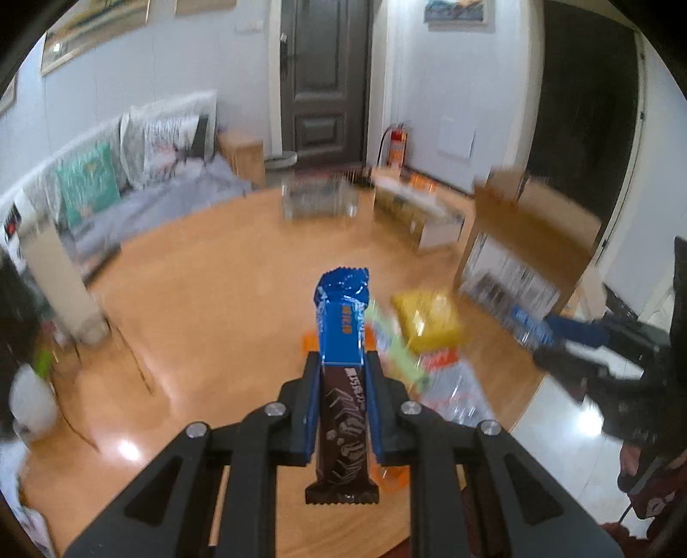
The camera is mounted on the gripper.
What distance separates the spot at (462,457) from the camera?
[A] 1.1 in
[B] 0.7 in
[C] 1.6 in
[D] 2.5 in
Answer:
[D] 2.5 in
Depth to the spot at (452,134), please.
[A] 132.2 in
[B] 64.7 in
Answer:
[B] 64.7 in
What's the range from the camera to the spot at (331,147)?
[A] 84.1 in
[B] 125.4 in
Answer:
[A] 84.1 in
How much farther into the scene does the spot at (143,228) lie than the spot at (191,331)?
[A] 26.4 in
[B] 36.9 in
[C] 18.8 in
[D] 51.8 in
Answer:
[C] 18.8 in
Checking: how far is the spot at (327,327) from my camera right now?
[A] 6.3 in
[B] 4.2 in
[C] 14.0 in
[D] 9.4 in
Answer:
[B] 4.2 in
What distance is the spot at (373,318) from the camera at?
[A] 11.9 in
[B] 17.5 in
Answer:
[A] 11.9 in
